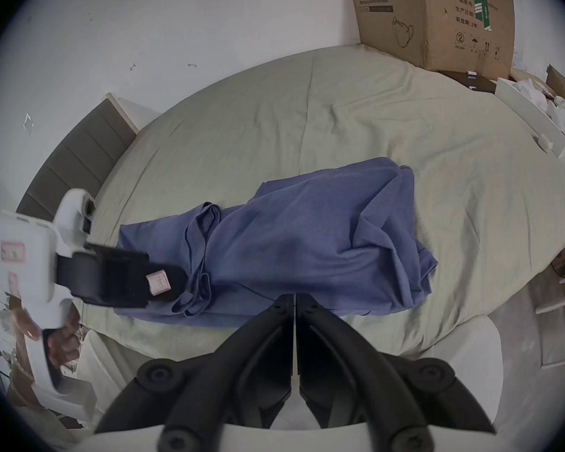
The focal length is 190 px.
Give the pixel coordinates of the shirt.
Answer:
(301, 231)

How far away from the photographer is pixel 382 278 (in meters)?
0.131

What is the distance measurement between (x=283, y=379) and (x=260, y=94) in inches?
23.87

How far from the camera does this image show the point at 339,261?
0.144m

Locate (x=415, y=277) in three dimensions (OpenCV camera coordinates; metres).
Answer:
(0.105, 0.042, 0.126)

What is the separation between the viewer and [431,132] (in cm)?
22.3

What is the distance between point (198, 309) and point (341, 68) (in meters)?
0.691

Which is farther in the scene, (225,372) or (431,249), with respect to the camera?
(431,249)

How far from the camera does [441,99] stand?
0.258 m

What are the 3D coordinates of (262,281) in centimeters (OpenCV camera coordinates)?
(-1.9, 5.2, 17.7)

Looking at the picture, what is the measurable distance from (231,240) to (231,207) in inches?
2.49

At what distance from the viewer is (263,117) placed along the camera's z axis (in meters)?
0.378

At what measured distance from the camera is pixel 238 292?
189mm

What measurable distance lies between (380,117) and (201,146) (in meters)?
0.389

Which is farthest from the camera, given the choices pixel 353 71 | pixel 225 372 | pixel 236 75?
pixel 236 75

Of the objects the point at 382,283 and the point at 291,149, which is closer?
the point at 382,283

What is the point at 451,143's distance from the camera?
7.97 inches

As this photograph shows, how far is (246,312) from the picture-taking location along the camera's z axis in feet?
0.574
